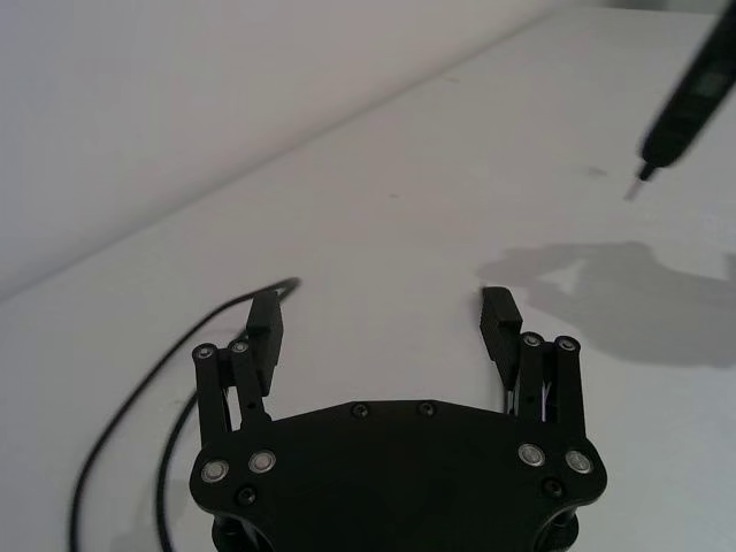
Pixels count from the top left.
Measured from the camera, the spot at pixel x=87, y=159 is 45.7 cm away.
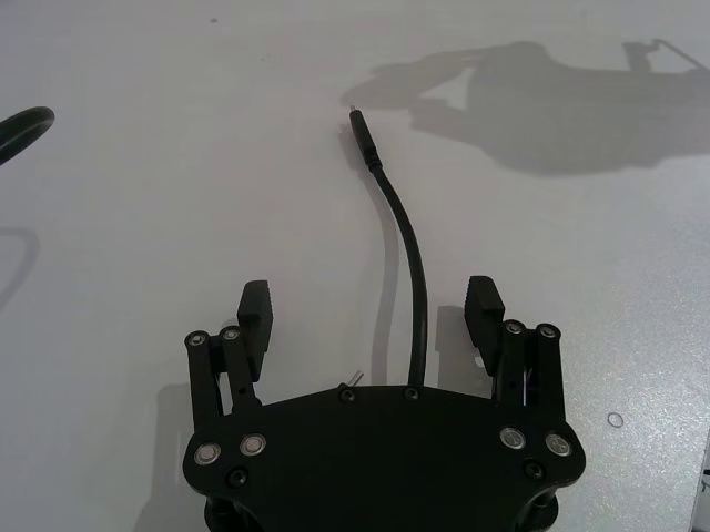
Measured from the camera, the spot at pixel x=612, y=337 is 17.9 cm away.
